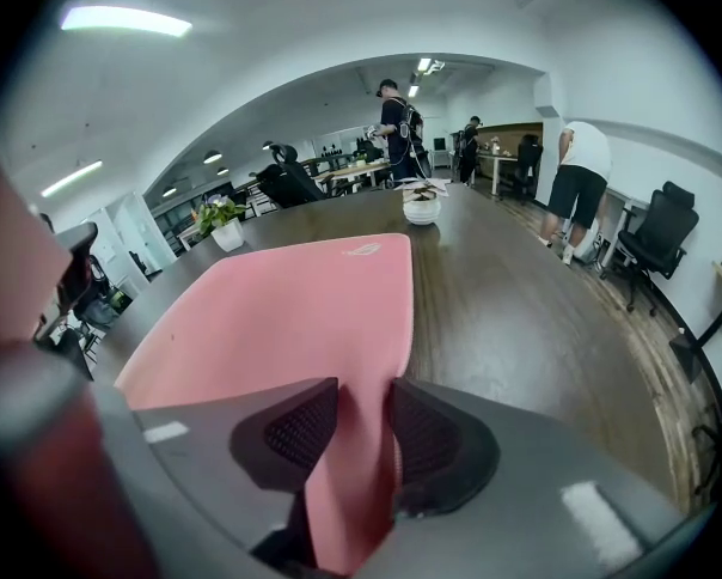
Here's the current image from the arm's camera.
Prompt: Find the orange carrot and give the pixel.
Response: can't see any orange carrot

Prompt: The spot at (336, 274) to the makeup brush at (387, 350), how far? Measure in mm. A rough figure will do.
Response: makeup brush not found

